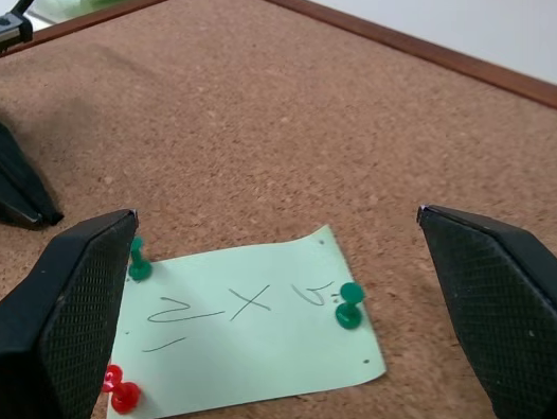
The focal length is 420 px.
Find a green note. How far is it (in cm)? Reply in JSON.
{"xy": [249, 327], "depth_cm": 12.5}
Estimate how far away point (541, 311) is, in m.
0.06
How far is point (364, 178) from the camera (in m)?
0.17
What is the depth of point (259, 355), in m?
0.12
